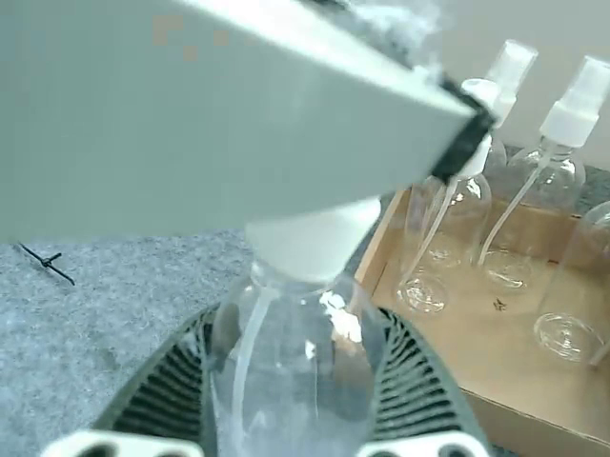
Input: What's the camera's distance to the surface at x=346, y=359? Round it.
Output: Approx. 10 centimeters
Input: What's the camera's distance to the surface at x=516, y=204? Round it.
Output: Approx. 28 centimeters
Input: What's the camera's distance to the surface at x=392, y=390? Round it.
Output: Approx. 9 centimeters
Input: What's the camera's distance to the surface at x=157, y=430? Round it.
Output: Approx. 8 centimeters
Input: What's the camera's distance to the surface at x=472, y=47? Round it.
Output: Approx. 42 centimeters
